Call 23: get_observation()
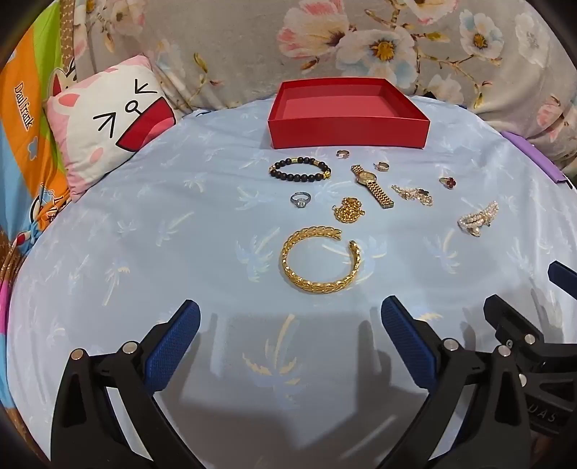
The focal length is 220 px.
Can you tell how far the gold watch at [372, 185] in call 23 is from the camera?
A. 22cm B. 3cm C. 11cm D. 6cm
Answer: A
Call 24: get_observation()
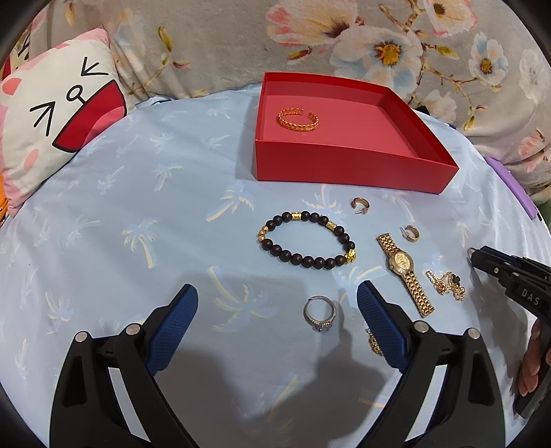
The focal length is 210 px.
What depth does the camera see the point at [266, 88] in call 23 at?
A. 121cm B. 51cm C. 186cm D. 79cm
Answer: B
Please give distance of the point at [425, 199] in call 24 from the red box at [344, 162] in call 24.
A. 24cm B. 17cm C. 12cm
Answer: C
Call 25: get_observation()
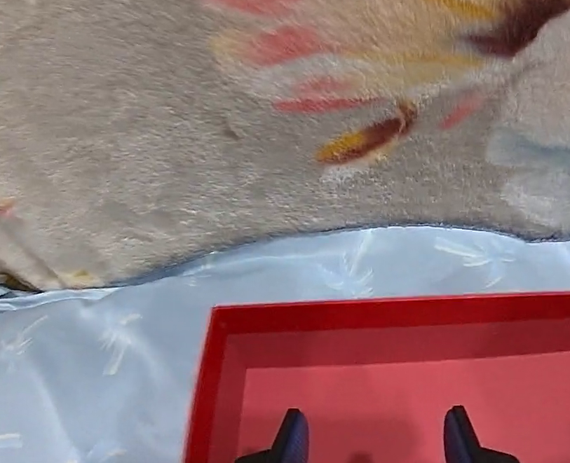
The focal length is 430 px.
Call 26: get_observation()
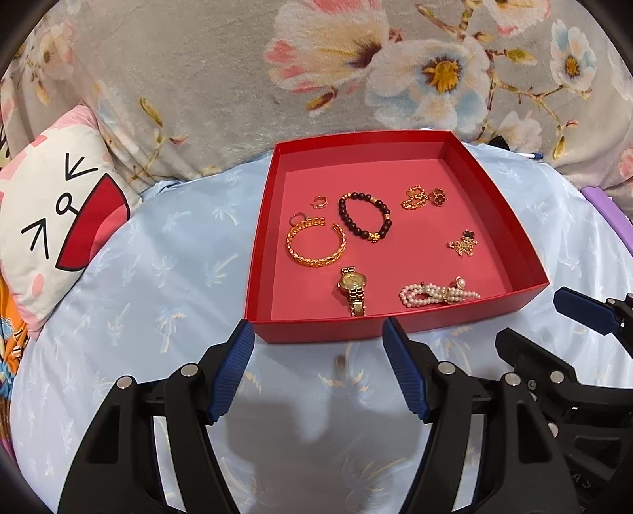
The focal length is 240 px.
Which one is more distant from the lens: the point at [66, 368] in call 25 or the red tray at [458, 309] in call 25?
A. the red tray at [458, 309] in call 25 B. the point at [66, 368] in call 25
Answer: B
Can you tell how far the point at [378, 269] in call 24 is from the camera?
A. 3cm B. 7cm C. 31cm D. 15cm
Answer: D
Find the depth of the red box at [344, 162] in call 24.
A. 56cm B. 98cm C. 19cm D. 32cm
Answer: C
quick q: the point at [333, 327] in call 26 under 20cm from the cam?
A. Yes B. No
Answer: A
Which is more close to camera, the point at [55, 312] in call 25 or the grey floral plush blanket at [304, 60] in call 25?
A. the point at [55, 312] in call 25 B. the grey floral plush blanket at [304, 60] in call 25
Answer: B
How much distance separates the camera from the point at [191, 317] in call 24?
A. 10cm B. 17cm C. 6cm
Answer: A
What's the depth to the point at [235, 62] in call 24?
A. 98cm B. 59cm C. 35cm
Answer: C
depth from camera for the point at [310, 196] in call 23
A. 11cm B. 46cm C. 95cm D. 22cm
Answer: D
